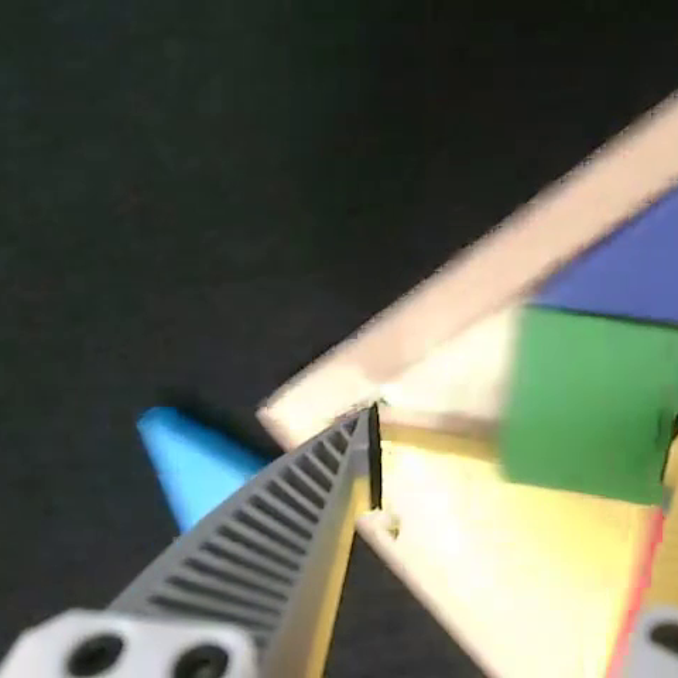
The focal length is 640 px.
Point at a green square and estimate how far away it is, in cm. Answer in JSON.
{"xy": [601, 401], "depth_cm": 13.1}
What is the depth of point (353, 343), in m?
0.131
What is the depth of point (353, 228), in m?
0.129
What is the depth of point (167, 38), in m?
0.120
